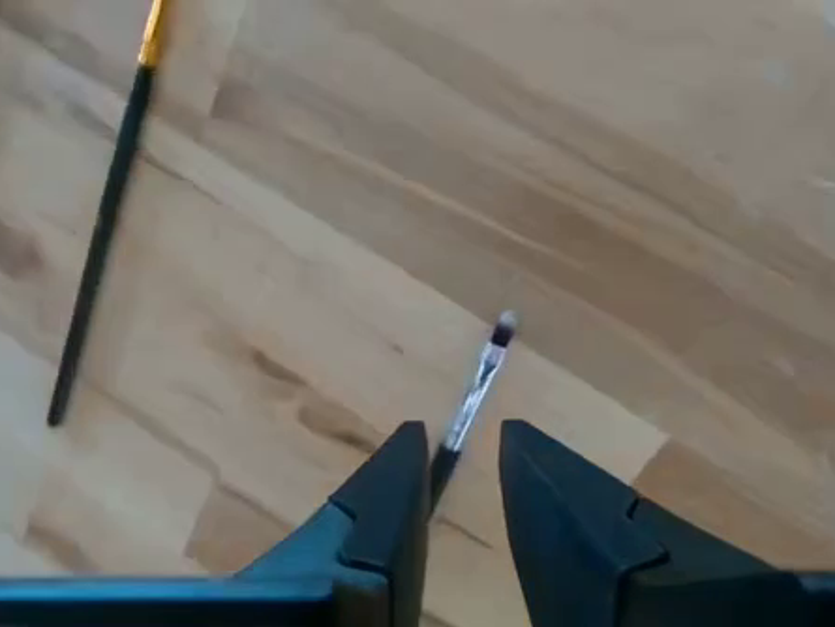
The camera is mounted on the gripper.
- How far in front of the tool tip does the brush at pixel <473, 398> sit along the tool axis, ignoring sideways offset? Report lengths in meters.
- Roughly 0.046 m.
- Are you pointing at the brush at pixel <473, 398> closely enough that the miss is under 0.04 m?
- Yes.
